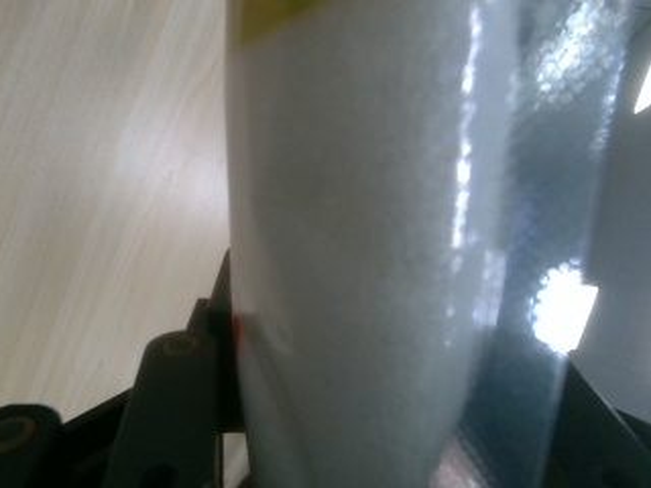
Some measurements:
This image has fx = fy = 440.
Is pixel (21, 303) less than 50 centimetres away from where the picture was taken? Return a boolean.
true

Depth of pixel (133, 179) from the viewer?
28.0 centimetres

Work out how far pixel (104, 251) is from the camera's viewpoint.
27.4 centimetres

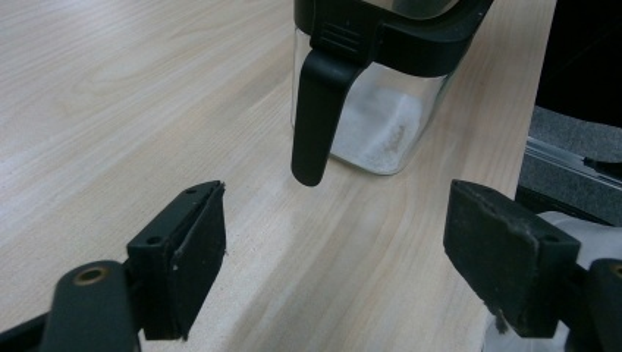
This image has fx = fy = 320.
Is the jar @ (382, 125) less than 7 centimetres away from where the picture was taken? Return a boolean.
false

Depth of pixel (91, 34) from the viewer?
24.3 centimetres

Work out how far pixel (525, 305) is from the camera's viewpoint.
6.8 centimetres

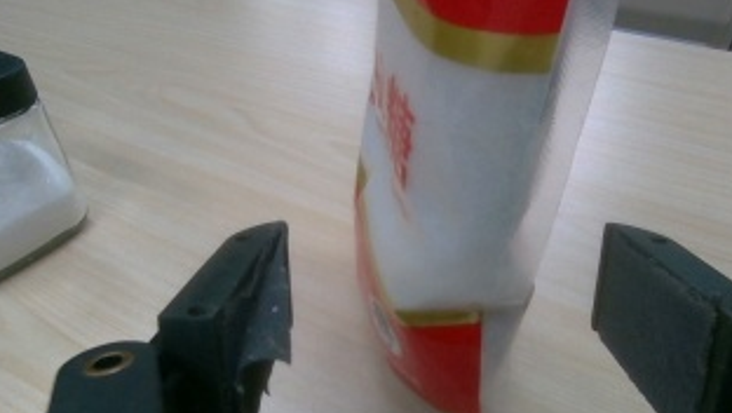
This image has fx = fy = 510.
Is the bag @ (463, 116) less than 6 centimetres away from where the picture was taken? Return a boolean.
false

Depth of pixel (583, 3) from the viewer?
7.9 centimetres

Work out how far pixel (10, 36) is from the camera's viewpoint.
48.8 centimetres

